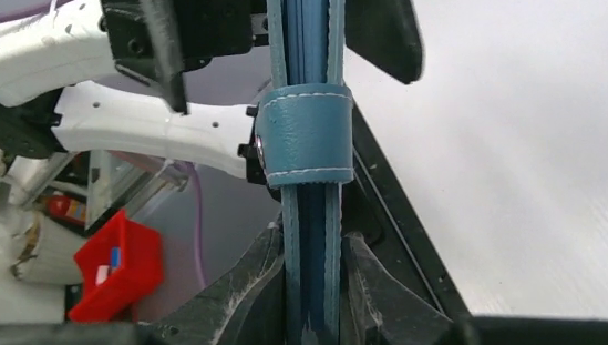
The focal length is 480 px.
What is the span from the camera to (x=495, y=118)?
491mm

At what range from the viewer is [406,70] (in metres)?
0.16

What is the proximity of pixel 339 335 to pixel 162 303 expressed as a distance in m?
0.69

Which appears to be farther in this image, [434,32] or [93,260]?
[93,260]

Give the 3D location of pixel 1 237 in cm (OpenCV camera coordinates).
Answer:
(-169.8, 36.9, 271.6)

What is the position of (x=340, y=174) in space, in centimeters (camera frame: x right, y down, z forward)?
(0.9, 0.1, 10.9)

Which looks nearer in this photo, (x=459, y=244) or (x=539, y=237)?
(x=539, y=237)

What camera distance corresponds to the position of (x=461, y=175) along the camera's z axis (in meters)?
0.49

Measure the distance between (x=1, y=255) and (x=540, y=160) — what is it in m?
3.00

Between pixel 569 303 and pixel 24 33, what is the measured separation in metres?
0.49

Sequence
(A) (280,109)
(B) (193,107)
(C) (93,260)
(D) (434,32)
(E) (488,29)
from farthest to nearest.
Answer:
(C) (93,260)
(D) (434,32)
(E) (488,29)
(B) (193,107)
(A) (280,109)

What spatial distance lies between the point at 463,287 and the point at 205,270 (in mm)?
405

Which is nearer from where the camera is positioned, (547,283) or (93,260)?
(547,283)

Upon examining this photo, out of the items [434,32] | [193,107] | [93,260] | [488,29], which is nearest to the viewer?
[193,107]

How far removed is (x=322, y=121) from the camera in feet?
0.36

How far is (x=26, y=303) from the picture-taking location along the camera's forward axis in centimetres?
283.6

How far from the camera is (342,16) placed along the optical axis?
0.11 metres

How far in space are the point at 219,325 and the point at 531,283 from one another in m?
0.39

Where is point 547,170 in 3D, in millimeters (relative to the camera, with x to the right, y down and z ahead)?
(224, -2, 429)

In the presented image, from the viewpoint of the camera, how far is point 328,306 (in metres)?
0.11

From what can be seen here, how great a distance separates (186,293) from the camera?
0.71 m

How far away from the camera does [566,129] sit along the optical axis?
1.422 feet

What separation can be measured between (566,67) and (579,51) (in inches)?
0.75
